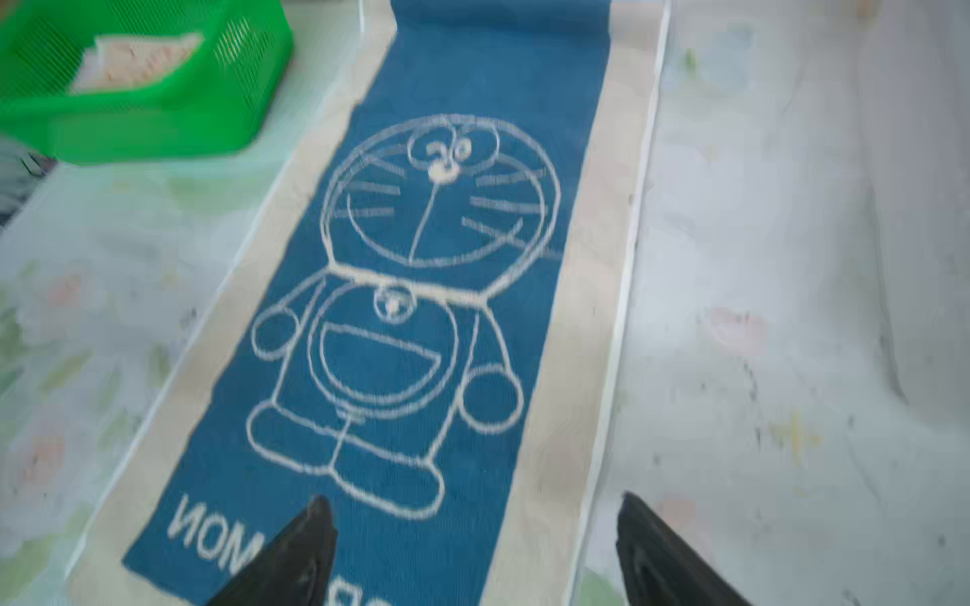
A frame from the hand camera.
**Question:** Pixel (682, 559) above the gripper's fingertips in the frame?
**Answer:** no

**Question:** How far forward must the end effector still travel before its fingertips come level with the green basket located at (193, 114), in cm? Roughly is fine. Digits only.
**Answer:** 33

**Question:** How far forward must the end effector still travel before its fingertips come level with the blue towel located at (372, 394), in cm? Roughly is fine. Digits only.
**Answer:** 15

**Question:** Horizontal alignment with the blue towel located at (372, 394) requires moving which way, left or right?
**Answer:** left

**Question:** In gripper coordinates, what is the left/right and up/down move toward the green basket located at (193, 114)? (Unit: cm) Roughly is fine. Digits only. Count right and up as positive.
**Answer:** [-28, 11]

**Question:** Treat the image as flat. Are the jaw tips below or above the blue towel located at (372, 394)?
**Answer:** below

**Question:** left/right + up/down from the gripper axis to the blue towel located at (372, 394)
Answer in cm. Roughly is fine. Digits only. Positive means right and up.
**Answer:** [-8, -8]

